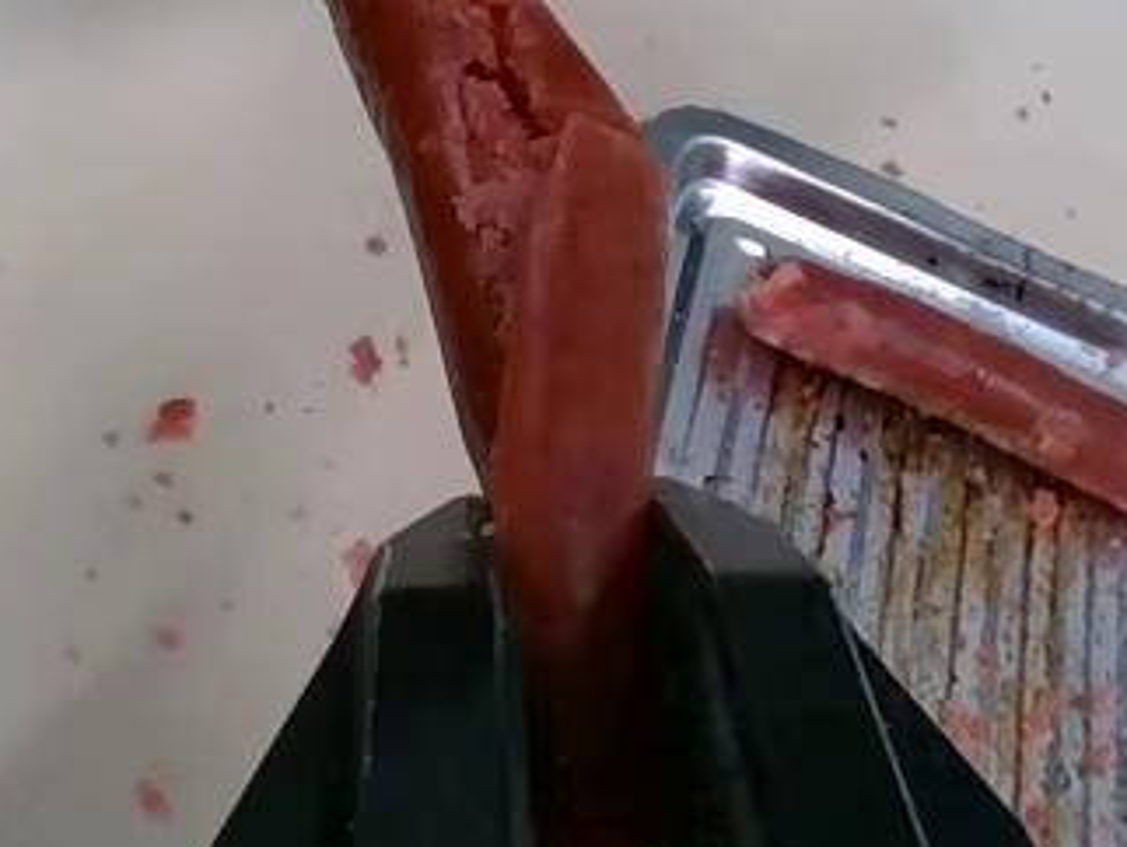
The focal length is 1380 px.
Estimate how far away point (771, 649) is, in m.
0.07
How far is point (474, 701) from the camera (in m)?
0.07
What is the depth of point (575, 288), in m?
0.09
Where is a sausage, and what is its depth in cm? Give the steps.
Location: (852, 330)
Opposite edges: (976, 433), (1016, 348)
Apparent span = √((1016 − 976)² + (433 − 348)²) = 94 px
Actual span ≈ 1.6 cm
Depth = focal length × actual span ÷ apparent span = 1380 × 1.6 ÷ 94 = 23.5 cm
